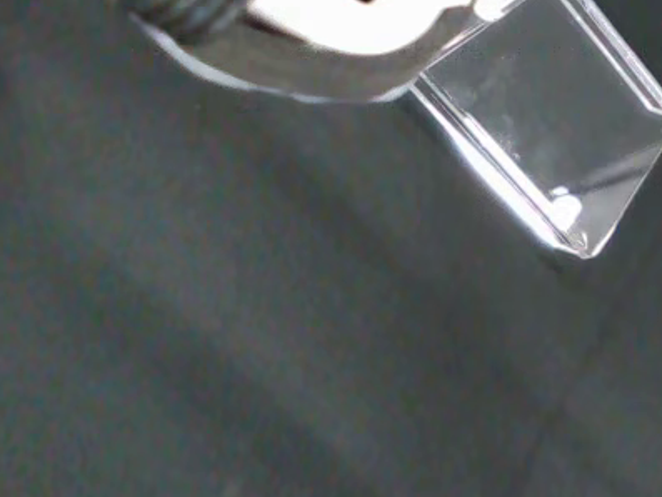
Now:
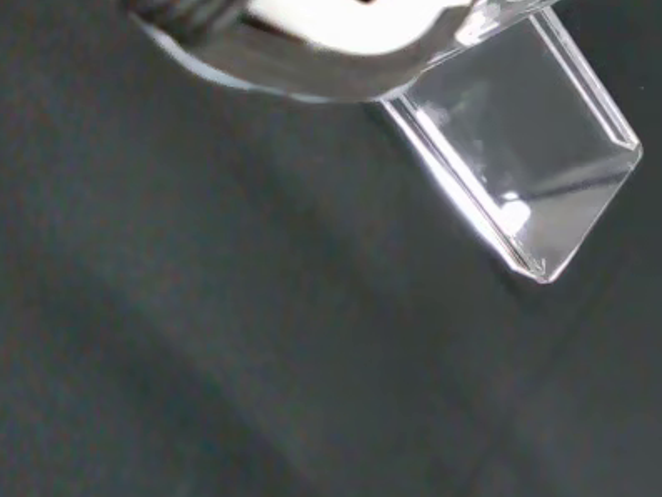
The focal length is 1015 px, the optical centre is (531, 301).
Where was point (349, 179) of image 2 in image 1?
[378, 164]
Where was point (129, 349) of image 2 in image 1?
[166, 348]
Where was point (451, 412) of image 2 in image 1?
[499, 396]
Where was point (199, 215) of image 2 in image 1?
[228, 210]
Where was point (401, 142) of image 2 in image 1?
[429, 124]
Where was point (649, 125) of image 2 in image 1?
out of view
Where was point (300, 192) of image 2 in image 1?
[329, 181]
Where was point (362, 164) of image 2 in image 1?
[391, 148]
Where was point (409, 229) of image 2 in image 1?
[443, 211]
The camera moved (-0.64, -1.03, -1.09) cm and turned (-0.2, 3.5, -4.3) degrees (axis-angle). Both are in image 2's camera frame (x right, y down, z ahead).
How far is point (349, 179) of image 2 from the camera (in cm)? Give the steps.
Same point in image 1: (378, 164)
Lens distortion: small
With the camera's turn undone = (378, 164) rotated by (0.2, -3.5, 4.3) degrees = (325, 145)
Shift in y = 145 - 179 = -34 px
Pixels from centre = 145 - 301 = -156 px
Depth = (focal length × move down - pixels from centre × move ahead) / shift = (1015 × (-1.03) - (-156) × (-1.09)) / (-34) = (-1045.45 - 170.04) / (-34) = -1215.49 / (-34) = 35.7 cm
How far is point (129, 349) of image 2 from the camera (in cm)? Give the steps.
Same point in image 1: (166, 348)
Lens distortion: small
With the camera's turn undone = (166, 348) rotated by (0.2, -3.5, 4.3) degrees = (92, 315)
Shift in x = 92 - 129 = -37 px
Pixels from centre = 92 - 531 = -439 px
Depth = (focal length × move right - pixels from centre × move ahead) / shift = (1015 × (-0.64) - (-439) × (-1.09)) / (-37) = (-649.6 - 478.51) / (-37) = -1128.11 / (-37) = 30.5 cm
